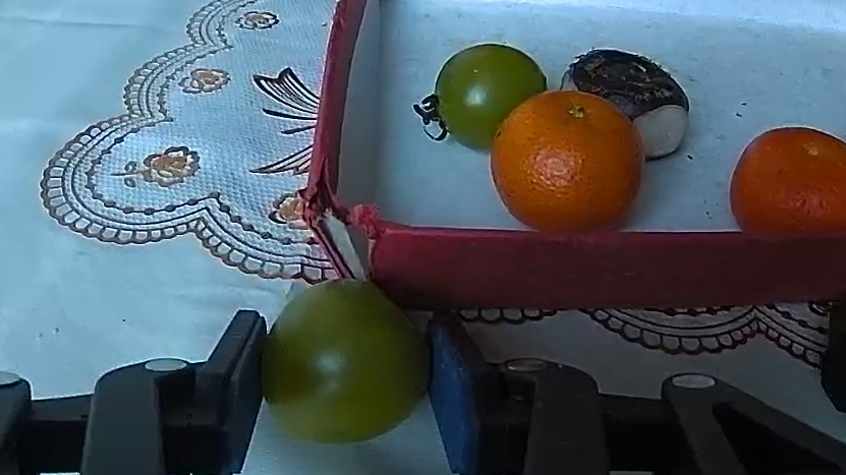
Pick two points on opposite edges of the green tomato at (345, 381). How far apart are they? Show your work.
True size ~ 3.1 cm
Endpoints: (345, 280), (345, 441)
Size in pixels = 441 - 280 = 161 px
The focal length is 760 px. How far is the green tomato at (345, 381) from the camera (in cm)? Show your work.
Distance = focal length * true size / size in pixels = 760 * 3.1 / 161 = 14.6 cm
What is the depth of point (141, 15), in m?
0.324
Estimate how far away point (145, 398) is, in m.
0.091
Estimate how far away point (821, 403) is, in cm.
15.5
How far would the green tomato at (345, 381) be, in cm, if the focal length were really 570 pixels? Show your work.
Distance = focal length * true size / size in pixels = 570 * 3.1 / 161 = 11.0 cm
